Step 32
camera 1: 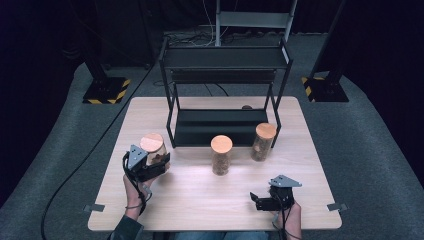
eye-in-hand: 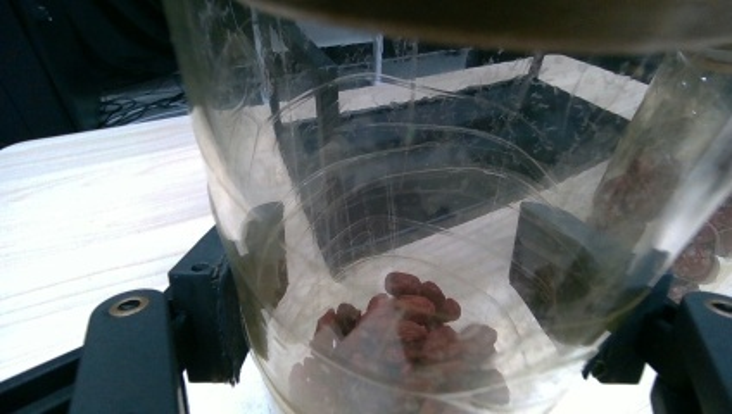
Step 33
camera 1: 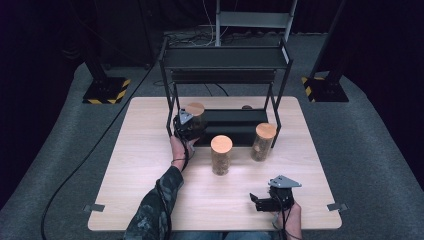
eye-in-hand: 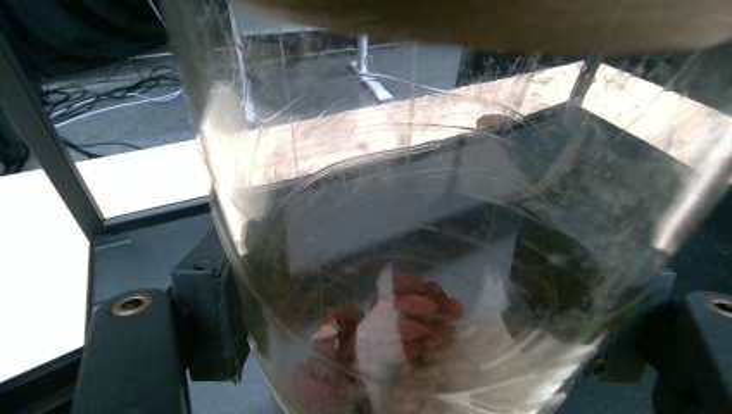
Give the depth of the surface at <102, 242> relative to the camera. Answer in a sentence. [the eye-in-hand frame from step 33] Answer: The camera is separated from the surface at <102, 242> by 0.20 m.
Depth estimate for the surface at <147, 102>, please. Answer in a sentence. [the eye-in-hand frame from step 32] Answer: The distance between the camera and the surface at <147, 102> comes out to 1.99 m.
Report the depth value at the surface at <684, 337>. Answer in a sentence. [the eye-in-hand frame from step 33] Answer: The photo places the surface at <684, 337> at a depth of 0.06 m.
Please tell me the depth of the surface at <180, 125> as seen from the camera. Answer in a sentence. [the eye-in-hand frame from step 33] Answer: The estimated depth of the surface at <180, 125> from the camera is 1.57 m.
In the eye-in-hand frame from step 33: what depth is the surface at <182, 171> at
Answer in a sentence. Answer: The distance between the lens and the surface at <182, 171> is 0.27 m.
